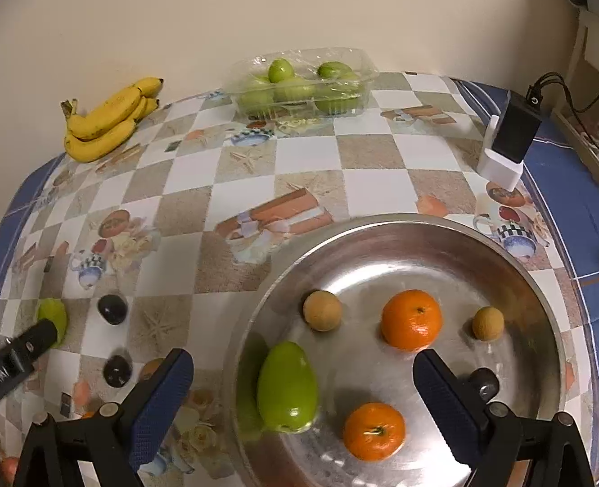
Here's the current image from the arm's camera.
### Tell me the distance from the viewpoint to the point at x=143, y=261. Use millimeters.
around 240 mm

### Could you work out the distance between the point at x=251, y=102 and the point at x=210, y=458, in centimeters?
around 37.3 cm

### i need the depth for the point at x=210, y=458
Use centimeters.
around 14.2 cm

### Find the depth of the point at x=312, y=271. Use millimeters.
around 189 mm

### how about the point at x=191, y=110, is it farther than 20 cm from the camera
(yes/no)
yes

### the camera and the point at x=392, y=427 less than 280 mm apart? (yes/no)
yes

